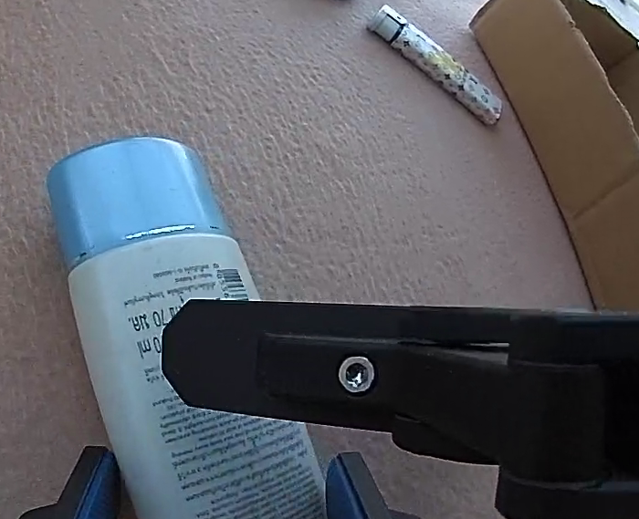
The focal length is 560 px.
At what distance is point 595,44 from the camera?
37.9 cm

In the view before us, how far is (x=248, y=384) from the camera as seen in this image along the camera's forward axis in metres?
0.09

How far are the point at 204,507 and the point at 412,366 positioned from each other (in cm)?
6.0

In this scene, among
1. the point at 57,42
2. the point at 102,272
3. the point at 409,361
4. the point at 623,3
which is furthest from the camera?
the point at 623,3

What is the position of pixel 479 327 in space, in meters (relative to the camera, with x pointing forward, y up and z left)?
(0.070, -0.008, -0.021)

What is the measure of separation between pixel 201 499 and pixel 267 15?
0.20 meters

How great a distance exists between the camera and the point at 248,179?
183mm

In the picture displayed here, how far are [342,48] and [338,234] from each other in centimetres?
10.8

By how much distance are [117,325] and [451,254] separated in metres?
0.14

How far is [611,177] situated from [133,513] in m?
0.26

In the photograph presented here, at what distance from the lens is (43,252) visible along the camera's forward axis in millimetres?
135

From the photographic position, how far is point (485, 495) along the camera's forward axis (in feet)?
0.58

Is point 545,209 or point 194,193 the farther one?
point 545,209

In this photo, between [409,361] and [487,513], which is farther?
[487,513]

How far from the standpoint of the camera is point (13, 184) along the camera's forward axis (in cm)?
13.9

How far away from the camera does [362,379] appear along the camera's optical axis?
78mm

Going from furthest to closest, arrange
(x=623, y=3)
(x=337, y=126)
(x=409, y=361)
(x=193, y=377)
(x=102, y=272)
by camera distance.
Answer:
(x=623, y=3), (x=337, y=126), (x=102, y=272), (x=193, y=377), (x=409, y=361)

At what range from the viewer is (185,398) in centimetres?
9.5

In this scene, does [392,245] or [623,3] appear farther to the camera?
[623,3]

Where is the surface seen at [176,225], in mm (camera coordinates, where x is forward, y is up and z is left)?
(125, 8, 32)

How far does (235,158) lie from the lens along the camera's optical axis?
0.18 m

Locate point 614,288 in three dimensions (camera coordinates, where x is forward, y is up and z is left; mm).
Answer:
(257, -11, -151)
